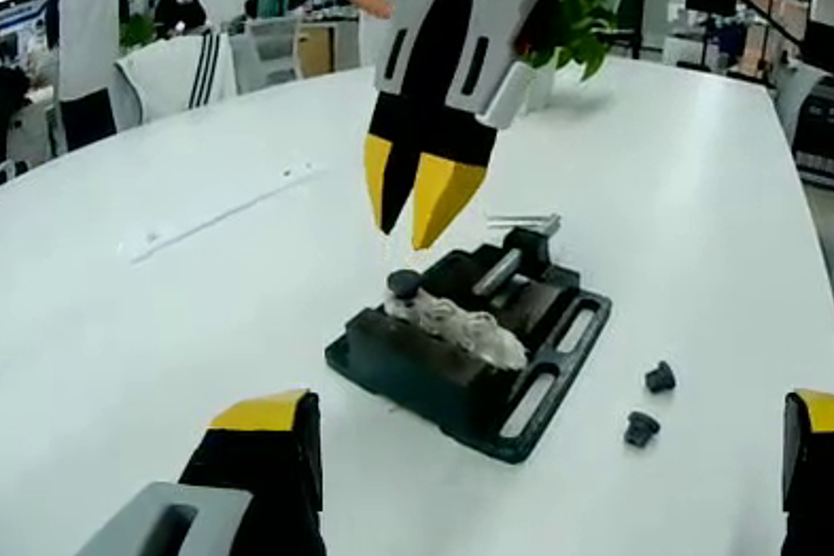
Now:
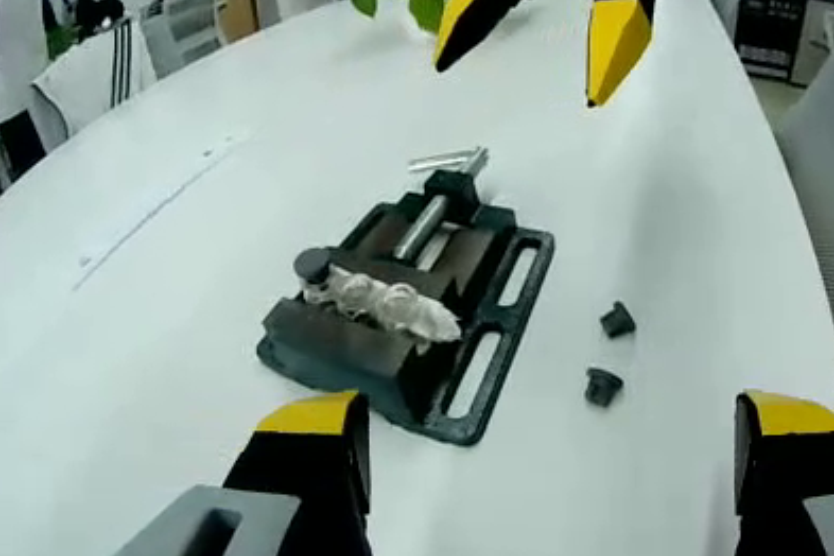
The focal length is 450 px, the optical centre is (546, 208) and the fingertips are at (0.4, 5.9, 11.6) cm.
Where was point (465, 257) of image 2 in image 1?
[535, 304]
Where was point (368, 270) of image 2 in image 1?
[450, 297]
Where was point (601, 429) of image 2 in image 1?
[637, 465]
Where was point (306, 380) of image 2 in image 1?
[368, 384]
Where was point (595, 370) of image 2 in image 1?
[637, 413]
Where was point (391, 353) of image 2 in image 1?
[466, 368]
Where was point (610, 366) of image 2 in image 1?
[651, 412]
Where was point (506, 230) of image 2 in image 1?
[570, 289]
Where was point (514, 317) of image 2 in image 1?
[570, 362]
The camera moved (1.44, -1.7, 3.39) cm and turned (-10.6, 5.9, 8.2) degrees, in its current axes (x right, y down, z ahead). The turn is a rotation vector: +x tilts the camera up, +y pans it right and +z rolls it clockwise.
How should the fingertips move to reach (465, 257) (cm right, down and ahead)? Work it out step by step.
Match in image 1: (535, 304)
Lens distortion: small
With the camera's turn undone = (535, 304) rotated by (10.6, -5.9, -8.2) degrees = (497, 224)
Parallax in y = 224 − 257 = -33 px
Pixels from centre = 224 − 208 = 16 px
Depth = (focal length × move down − pixels from centre × move ahead) ÷ parallax = (450 × (-1.7) − 16 × 3.39) ÷ (-33) = (-765 − 54.24) ÷ (-33) = -819.24 ÷ (-33) = 24.8 cm
Right of the camera = (x − centre x) × depth ÷ focal length = (465 − 546) × 24.8 ÷ 450 = -4.5 cm
Down from the camera = (y − centre y) × depth ÷ focal length = (257 − 208) × 24.8 ÷ 450 = 2.7 cm
Offset = (right, down, depth) − fingertips = (-4.5, 2.7, 24.8) − (0.4, 5.9, 11.6) = (-4.9, -3.2, 13.2) cm
If I closed now, would that point be between the fingertips? no
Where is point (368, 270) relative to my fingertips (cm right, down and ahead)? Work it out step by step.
Match in image 1: (450, 297)
Lens distortion: too large to triangulate
Depth by eye ≈ 21.5 cm
Right of the camera ≈ -9.1 cm
Down from the camera ≈ 3.2 cm
Offset = (right, down, depth) − fingertips = (-9.1, 3.2, 21.5) − (0.4, 5.9, 11.6) = (-9.5, -2.7, 9.9) cm
If I closed now, would that point be between the fingertips? no
